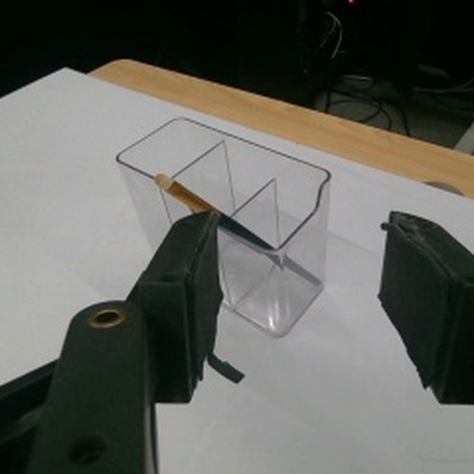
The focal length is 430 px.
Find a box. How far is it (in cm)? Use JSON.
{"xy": [267, 188], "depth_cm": 27.4}
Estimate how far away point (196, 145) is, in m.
0.305
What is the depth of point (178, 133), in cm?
30.2
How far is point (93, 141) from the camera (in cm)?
47.7
